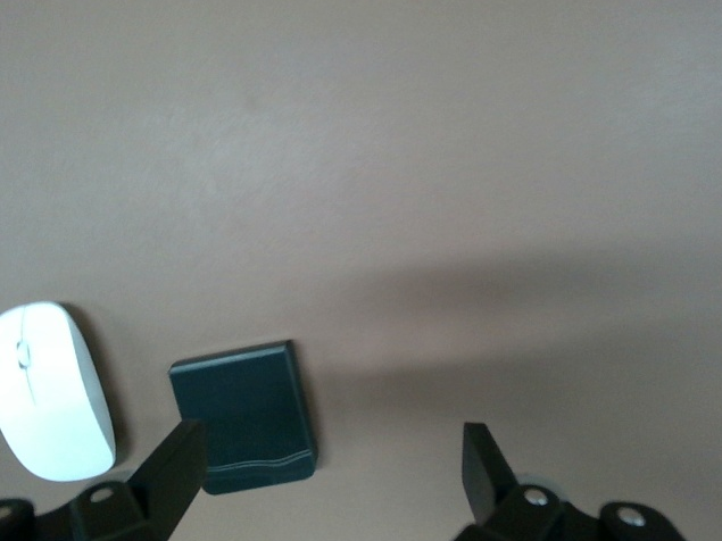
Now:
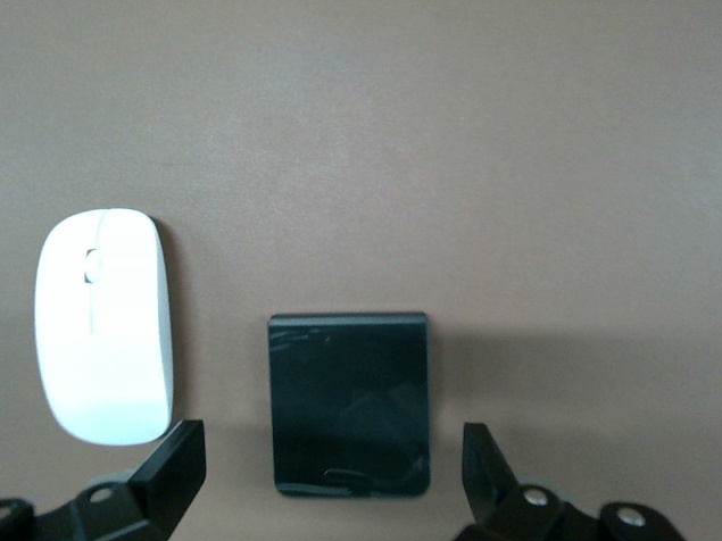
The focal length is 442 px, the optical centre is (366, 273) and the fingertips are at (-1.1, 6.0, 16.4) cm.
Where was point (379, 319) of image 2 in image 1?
[252, 354]
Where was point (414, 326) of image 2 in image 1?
[278, 355]
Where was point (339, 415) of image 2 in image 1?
[237, 429]
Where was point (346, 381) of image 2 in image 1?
[237, 404]
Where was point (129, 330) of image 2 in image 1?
[62, 397]
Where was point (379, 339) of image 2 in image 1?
[255, 368]
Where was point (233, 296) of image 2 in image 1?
[142, 351]
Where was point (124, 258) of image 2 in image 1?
[46, 344]
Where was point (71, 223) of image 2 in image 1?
out of view
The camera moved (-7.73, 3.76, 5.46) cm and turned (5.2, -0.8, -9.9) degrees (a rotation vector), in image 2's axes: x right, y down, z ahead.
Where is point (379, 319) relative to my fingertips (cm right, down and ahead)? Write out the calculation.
Same point in image 1: (252, 354)
Lens distortion: small
With the camera's turn undone = (252, 354) rotated by (-5.2, 0.8, 9.9) degrees = (241, 375)
Shift in x = 241 - 379 = -138 px
Pixels from centre = 241 - 366 = -125 px
Depth = (focal length * move right - pixels from centre * move ahead) / shift = (442 * (-7.73) - (-125) * 5.46) / (-138) = (-3416.66 - (-682.5)) / (-138) = -2734.16 / (-138) = 19.8 cm
Right of the camera = (x - centre x) * depth / focal length = (379 - 366) * 19.8 / 442 = 0.6 cm
Down from the camera = (y - centre y) * depth / focal length = (319 - 273) * 19.8 / 442 = 2.1 cm
Offset = (right, down, depth) - fingertips = (0.6, 2.1, 19.8) - (-1.1, 6.0, 16.4) = (1.7, -3.9, 3.4) cm
Between the fingers? no
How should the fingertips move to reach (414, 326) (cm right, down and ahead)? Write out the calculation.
Same point in image 1: (278, 355)
Lens distortion: small
With the camera's turn undone = (278, 355) rotated by (-5.2, 0.8, 9.9) degrees = (266, 381)
Shift in x = 266 - 414 = -148 px
Pixels from centre = 266 - 366 = -100 px
Depth = (focal length * move right - pixels from centre * move ahead) / shift = (442 * (-7.73) - (-100) * 5.46) / (-148) = (-3416.66 - (-546)) / (-148) = -2870.66 / (-148) = 19.4 cm
Right of the camera = (x - centre x) * depth / focal length = (414 - 366) * 19.4 / 442 = 2.1 cm
Down from the camera = (y - centre y) * depth / focal length = (326 - 273) * 19.4 / 442 = 2.3 cm
Offset = (right, down, depth) - fingertips = (2.1, 2.3, 19.4) - (-1.1, 6.0, 16.4) = (3.2, -3.7, 3.0) cm
Between the fingers? no
